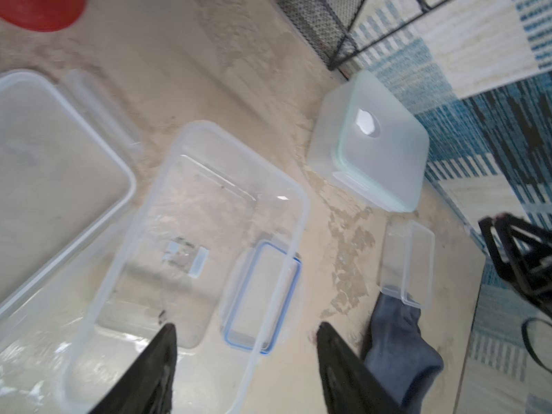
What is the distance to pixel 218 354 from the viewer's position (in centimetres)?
27.8

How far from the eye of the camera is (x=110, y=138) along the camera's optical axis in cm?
20.6

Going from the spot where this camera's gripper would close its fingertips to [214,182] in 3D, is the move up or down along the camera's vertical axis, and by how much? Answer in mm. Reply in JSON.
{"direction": "up", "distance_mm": 75}

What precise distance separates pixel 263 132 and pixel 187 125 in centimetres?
9.6

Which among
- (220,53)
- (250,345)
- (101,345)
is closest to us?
(101,345)

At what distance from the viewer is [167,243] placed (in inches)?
9.36

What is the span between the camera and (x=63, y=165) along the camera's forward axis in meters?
0.19

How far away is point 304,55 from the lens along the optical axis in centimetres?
33.5

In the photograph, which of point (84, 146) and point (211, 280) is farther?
point (211, 280)

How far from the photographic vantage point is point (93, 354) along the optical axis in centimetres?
20.8

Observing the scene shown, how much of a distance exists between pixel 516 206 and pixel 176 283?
0.73 metres

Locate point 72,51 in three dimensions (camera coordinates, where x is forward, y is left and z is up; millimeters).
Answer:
(187, 187, 134)

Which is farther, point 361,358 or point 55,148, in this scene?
point 361,358

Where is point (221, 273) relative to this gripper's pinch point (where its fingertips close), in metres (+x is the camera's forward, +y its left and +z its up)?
(0.177, 0.055, -0.026)

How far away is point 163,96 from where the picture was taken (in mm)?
231

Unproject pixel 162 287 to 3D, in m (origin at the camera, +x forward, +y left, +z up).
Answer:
(0.236, 0.122, -0.080)

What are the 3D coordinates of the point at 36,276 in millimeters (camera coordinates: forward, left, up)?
(180, 211, -58)

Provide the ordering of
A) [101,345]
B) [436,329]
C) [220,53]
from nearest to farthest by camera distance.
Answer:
[101,345] → [220,53] → [436,329]

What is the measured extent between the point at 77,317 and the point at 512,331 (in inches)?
36.99

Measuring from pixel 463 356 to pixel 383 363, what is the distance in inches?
15.12

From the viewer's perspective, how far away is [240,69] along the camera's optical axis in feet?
0.92

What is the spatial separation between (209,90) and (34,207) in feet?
0.66

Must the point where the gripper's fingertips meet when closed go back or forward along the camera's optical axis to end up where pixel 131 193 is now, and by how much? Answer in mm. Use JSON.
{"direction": "forward", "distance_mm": 122}

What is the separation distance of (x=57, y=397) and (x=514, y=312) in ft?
3.16

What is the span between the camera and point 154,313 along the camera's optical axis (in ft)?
0.77

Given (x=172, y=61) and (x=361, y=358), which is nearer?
(x=172, y=61)

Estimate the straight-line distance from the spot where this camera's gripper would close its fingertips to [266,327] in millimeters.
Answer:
241
